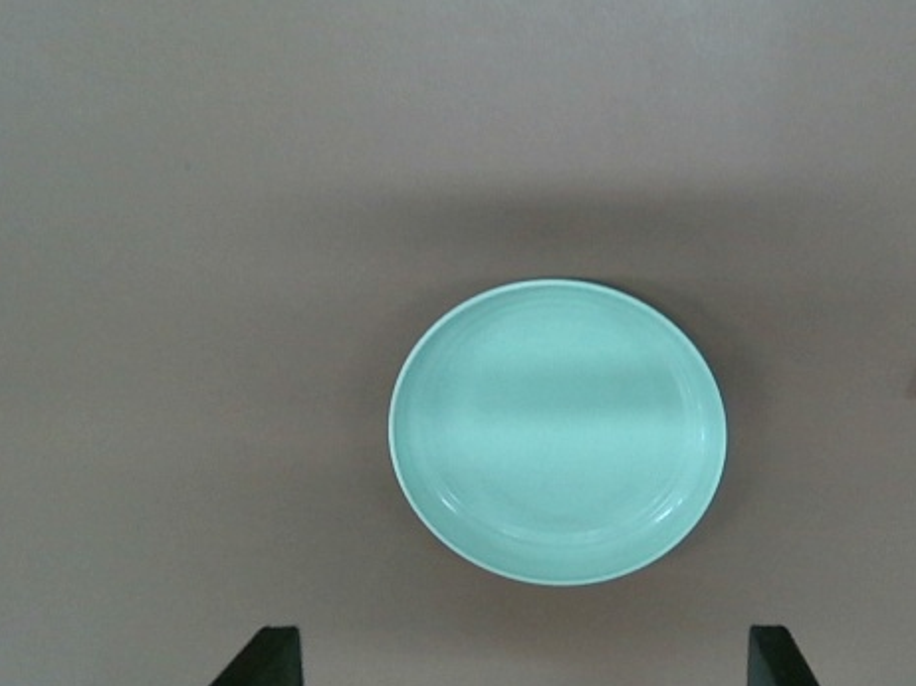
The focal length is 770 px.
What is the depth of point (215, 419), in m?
0.479
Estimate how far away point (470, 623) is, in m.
0.526
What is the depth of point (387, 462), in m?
0.486
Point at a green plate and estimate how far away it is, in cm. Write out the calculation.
Pixel: (558, 425)
Endpoints: (389, 432), (724, 432)
Span in pixels = 724 - 389 = 335 px
Actual span ≈ 19.5 cm
Depth = focal length * actual span / span in pixels = 770 * 19.5 / 335 = 44.8 cm
